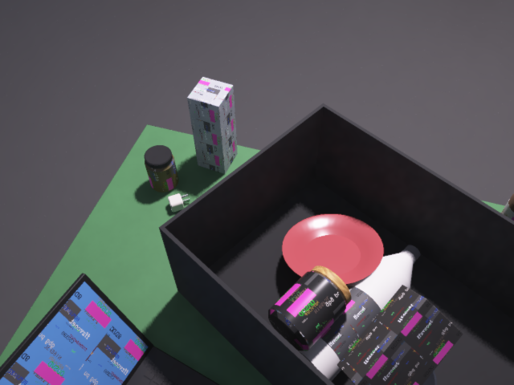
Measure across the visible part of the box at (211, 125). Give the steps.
Actual span ~ 9.2 cm
Endpoints: (192, 126), (234, 124)
Span in pixels = sqrt((234 - 192)**2 + (126 - 124)**2) = 42 px
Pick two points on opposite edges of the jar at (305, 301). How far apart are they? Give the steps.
Actual span ~ 8.3 cm
Endpoints: (291, 287), (329, 326)
Span in pixels = sqrt((329 - 291)**2 + (326 - 287)**2) = 54 px
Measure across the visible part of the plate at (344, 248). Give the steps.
Actual span ~ 18.7 cm
Endpoints: (283, 239), (382, 255)
Span in pixels = sqrt((382 - 283)**2 + (255 - 239)**2) = 100 px
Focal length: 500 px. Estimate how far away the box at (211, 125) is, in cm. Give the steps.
Distance from the camera = focal length * actual span / span in pixels = 500 * 9.2 / 42 = 109.5 cm
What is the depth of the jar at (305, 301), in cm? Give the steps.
Distance from the camera = focal length * actual span / span in pixels = 500 * 8.3 / 54 = 76.9 cm
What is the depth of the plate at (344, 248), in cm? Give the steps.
Distance from the camera = focal length * actual span / span in pixels = 500 * 18.7 / 100 = 93.5 cm
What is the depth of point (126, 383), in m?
0.846
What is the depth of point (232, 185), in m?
0.872
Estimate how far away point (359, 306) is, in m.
0.843
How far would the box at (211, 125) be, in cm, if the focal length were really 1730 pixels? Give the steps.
Distance from the camera = focal length * actual span / span in pixels = 1730 * 9.2 / 42 = 379.0 cm
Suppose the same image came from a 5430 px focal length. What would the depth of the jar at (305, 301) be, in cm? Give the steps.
Distance from the camera = focal length * actual span / span in pixels = 5430 * 8.3 / 54 = 834.6 cm
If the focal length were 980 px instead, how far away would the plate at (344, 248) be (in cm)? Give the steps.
Distance from the camera = focal length * actual span / span in pixels = 980 * 18.7 / 100 = 183.3 cm
